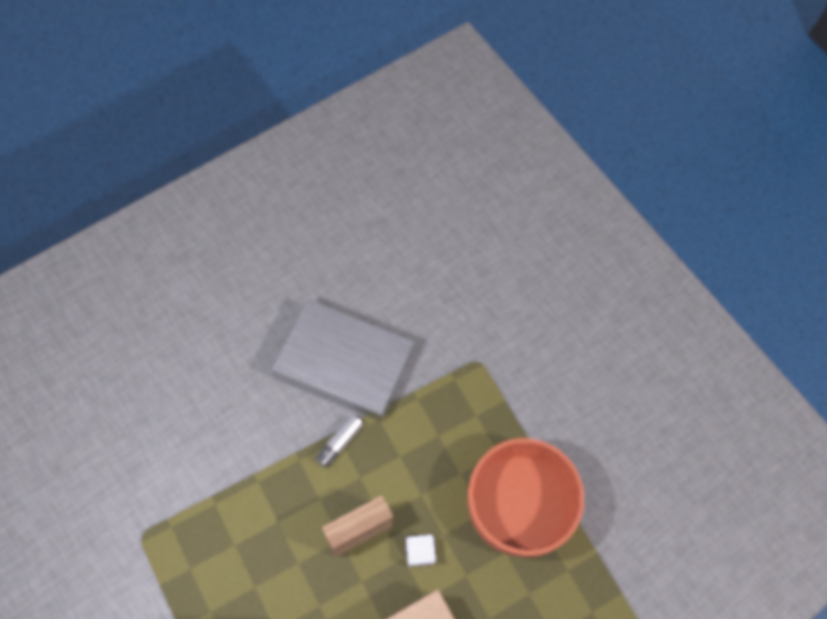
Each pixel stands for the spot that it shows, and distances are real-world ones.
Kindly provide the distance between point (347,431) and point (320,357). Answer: approx. 9.2 cm
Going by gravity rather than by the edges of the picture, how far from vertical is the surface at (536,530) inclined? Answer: approx. 90 deg
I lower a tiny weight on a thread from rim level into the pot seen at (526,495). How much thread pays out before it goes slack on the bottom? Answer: approx. 5.0 cm
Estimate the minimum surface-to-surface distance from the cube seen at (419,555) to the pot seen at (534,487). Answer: approx. 4.6 cm
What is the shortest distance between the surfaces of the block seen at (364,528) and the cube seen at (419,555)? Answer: approx. 2.3 cm
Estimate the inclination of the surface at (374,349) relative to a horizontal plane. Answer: approx. 0 deg
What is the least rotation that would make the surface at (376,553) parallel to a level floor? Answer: approx. 0 deg
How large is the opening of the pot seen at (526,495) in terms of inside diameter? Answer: approx. 11.9 cm
